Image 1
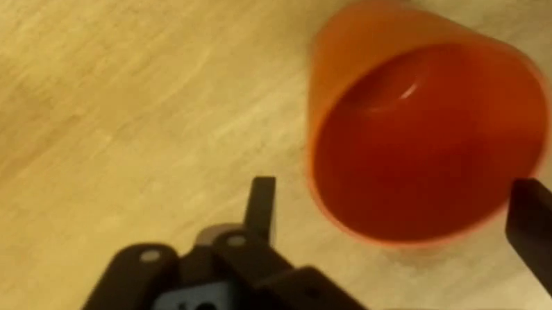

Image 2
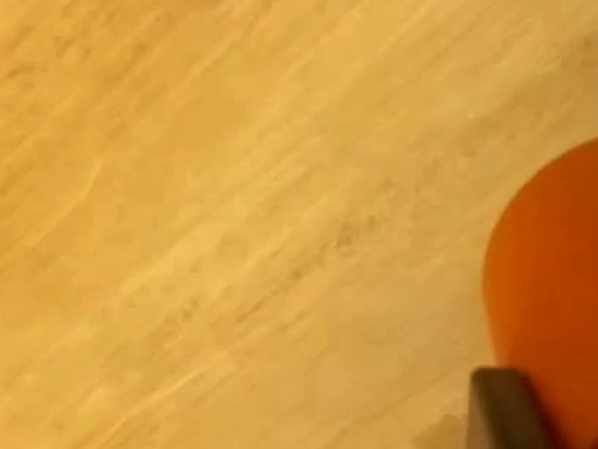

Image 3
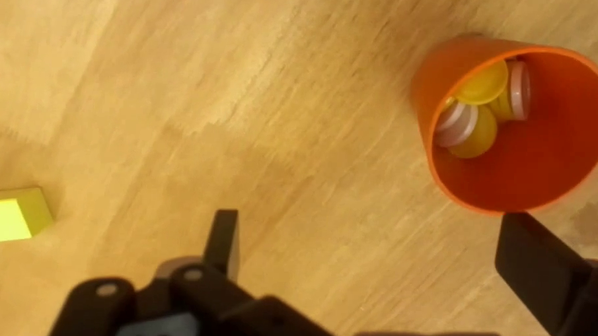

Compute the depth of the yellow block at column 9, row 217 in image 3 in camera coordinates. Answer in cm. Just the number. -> 29.4
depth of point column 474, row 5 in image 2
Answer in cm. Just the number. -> 30.2
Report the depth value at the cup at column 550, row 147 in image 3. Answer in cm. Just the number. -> 23.9
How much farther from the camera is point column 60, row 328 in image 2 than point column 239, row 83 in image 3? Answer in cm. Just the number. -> 4.7
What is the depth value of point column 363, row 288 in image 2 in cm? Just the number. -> 33.6
